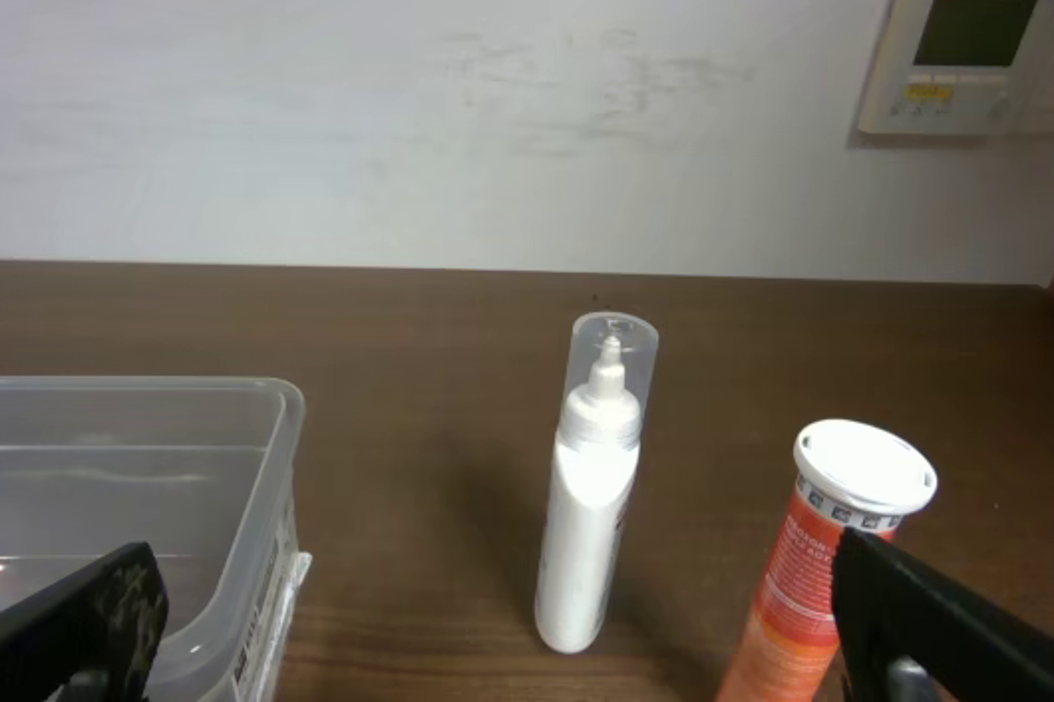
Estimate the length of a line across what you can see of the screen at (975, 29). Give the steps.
Real size ≈ 7.8 cm
Opposite edges: (923, 29), (1025, 29)
Size in the image = 1025 - 923 = 102 px
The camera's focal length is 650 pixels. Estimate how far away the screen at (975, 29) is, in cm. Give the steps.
Depth = focal length * real size / size in the image = 650 * 7.8 / 102 = 49.7 cm
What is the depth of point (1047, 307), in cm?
58.3
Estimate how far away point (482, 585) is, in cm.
30.3
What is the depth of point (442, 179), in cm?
58.6
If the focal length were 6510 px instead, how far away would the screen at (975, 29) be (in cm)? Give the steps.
Depth = focal length * real size / size in the image = 6510 * 7.8 / 102 = 497.8 cm
